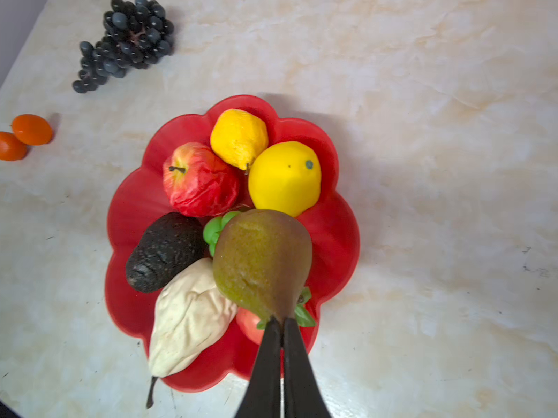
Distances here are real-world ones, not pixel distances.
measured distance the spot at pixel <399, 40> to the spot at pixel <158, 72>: 33.7 centimeters
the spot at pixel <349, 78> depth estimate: 27.4 centimeters
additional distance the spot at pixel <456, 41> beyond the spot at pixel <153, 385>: 5.7 centimeters
